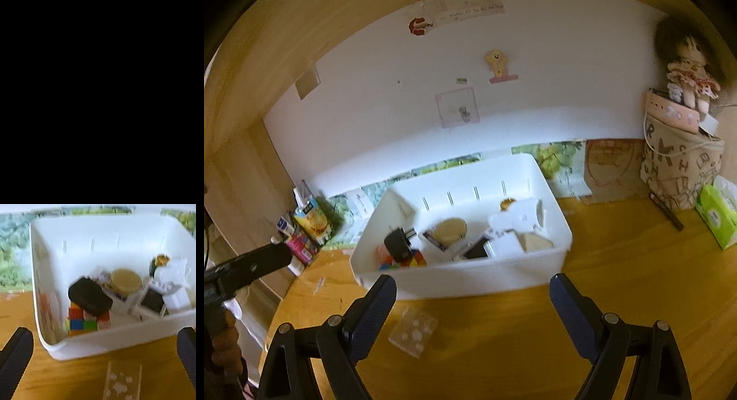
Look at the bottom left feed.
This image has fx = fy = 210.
**Question:** What's the overall length of the black charger seen at (90,296)?
[A] 2 centimeters
[B] 4 centimeters
[C] 6 centimeters
**Answer:** C

**Question:** How wide does the black charger seen at (90,296) measure?
[A] 4 centimeters
[B] 8 centimeters
**Answer:** A

**Question:** Give the 3D distance separating the black charger seen at (90,296) and the round yellow tin seen at (126,280).
[A] 9 centimeters
[B] 5 centimeters
**Answer:** A

**Question:** the round yellow tin seen at (126,280) or the black charger seen at (90,296) nearer to camera
[A] the round yellow tin
[B] the black charger
**Answer:** B

